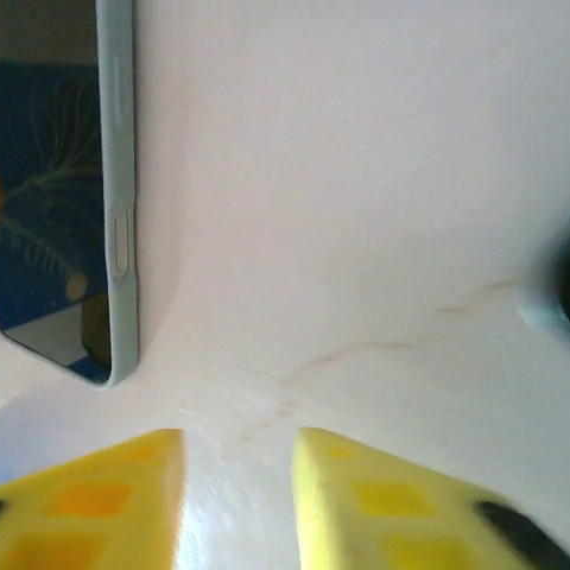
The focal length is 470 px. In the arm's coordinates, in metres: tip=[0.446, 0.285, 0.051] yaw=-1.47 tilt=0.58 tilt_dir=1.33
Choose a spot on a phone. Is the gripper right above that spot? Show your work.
Phone: pixel (42, 65)
Spot straight below the gripper: (310, 382)
Gap right in the picture ≈ -0.080 m
Gap up in the picture ≈ 0.081 m
Picture right, in the arm's axes = (cos(yaw), sin(yaw)) = (cos(-1.47), sin(-1.47)) = (0.101, -0.995)
Picture up, in the arm's axes = (-sin(yaw), cos(yaw)) = (0.995, 0.101)
Move = gap right × picture right + gap up × picture up = -0.080 × (0.101, -0.995) + 0.081 × (0.995, 0.101) = (0.073, 0.088) m
Goal = tip + move = (0.446, 0.285) + (0.073, 0.088) = (0.519, 0.373) m
Length of the move = √(0.073² + 0.088²) = 0.114 m
Lined up (within 0.02 m)? 0.114 ≥ 0.02, so no
